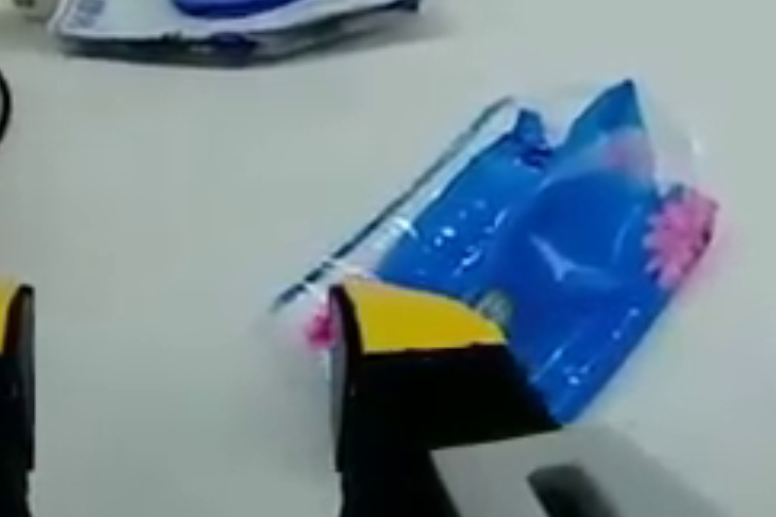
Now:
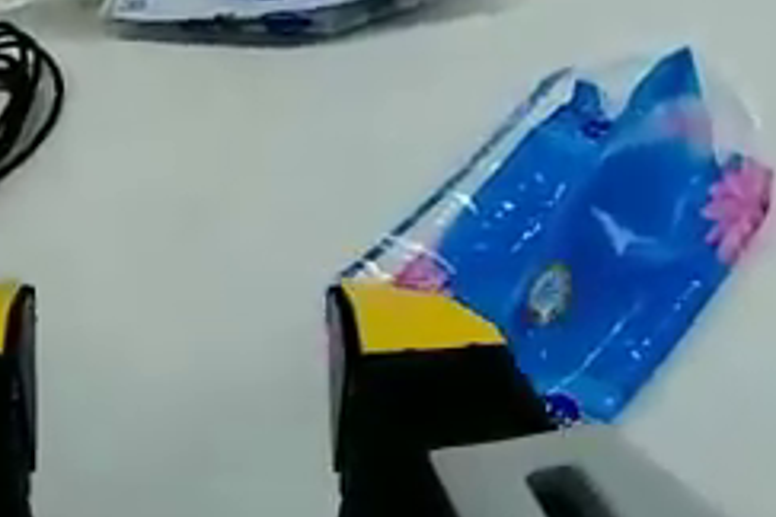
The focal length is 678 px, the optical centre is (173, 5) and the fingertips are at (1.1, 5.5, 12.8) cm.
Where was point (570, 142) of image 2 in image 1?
[510, 170]
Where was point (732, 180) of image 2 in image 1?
[674, 210]
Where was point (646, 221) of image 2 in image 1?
[586, 250]
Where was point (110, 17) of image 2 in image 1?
[58, 33]
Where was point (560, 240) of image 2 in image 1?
[499, 267]
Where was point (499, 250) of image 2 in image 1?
[439, 275]
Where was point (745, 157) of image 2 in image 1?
[688, 188]
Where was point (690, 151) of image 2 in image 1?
[631, 181]
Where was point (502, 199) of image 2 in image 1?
[443, 225]
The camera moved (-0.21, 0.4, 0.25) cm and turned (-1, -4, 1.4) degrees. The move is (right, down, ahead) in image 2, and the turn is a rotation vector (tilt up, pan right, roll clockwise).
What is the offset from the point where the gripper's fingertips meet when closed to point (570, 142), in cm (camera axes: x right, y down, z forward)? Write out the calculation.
Match in image 1: (510, 170)
Lens distortion: significant, but it mostly cancels in the depth
With the camera's turn undone = (510, 170) rotated by (1, 4, -1.4) degrees = (574, 154)
Shift in y = 154 - 142 = 12 px
Pixels from centre = 154 - 5 = 149 px
Depth = (focal length × move down - pixels from centre × move ahead) / shift = (678 × 0.4 - 149 × 0.25) / 12 = (271.2 - 37.25) / 12 = 233.95 / 12 = 19.5 cm
Right of the camera ≈ 13.2 cm
Down from the camera ≈ 4.6 cm
Offset = (right, down, depth) - fingertips = (13.2, 4.6, 19.5) - (1.1, 5.5, 12.8) = (12.1, -0.9, 6.7) cm
Between the fingers? no
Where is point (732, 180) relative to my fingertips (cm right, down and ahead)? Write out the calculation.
Match in image 1: (674, 210)
Lens distortion: too large to triangulate
Estimated depth ≈ 15.6 cm
Right of the camera ≈ 17.9 cm
Down from the camera ≈ 5.6 cm
Offset = (right, down, depth) - fingertips = (17.9, 5.6, 15.6) - (1.1, 5.5, 12.8) = (16.8, 0.1, 2.8) cm
Between the fingers? no
